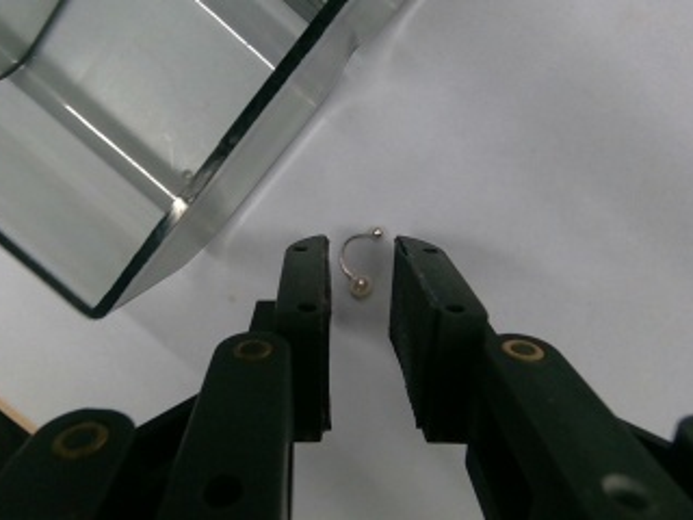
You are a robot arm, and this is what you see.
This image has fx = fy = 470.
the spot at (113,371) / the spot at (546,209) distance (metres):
0.12
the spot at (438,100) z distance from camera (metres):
0.11
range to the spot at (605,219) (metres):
0.11
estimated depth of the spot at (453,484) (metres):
0.12
